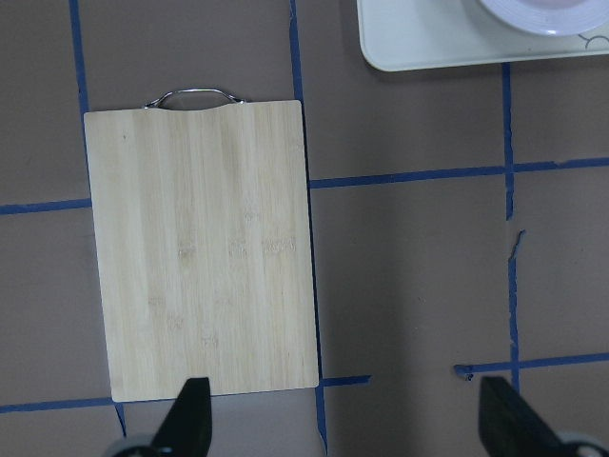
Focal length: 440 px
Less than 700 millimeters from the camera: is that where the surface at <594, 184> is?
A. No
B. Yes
B
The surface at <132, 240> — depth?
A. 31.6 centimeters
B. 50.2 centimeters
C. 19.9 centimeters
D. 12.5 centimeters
B
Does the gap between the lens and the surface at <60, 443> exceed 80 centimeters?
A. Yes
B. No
B
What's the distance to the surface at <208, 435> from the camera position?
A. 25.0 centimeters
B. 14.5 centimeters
B
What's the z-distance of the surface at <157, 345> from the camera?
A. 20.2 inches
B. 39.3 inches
A
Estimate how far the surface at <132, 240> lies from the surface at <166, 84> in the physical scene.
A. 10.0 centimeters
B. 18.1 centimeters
B
